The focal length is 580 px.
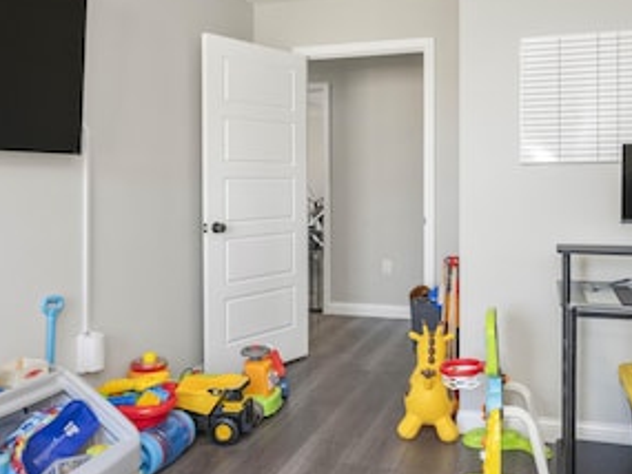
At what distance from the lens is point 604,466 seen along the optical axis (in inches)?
90.1

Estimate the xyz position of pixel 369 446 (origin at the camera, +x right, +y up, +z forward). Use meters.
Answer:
(0.26, -0.92, 2.63)

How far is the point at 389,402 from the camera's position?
3130 mm

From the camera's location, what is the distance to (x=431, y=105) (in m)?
3.62

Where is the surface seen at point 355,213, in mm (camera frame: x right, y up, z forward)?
(384, 223, 5099)

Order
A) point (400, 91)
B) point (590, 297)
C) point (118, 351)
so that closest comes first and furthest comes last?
point (590, 297) → point (118, 351) → point (400, 91)

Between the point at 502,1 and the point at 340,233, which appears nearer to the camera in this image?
the point at 502,1

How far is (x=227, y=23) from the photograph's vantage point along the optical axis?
374cm

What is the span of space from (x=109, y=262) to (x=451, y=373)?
170 centimetres

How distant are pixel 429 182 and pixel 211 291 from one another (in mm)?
1510

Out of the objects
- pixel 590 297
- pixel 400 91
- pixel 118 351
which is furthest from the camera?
pixel 400 91

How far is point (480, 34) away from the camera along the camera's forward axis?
257cm

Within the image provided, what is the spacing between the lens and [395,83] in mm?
4821

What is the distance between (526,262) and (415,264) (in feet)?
7.61

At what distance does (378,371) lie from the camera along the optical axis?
3.64 m

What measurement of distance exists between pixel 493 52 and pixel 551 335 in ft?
4.37

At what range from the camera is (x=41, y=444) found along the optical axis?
2119 millimetres

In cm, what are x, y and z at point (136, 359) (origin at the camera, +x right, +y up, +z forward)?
(-88, -61, 309)

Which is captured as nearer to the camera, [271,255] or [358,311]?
[271,255]

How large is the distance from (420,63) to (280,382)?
9.47 ft

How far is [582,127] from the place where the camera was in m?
2.44

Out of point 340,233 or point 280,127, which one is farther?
point 340,233
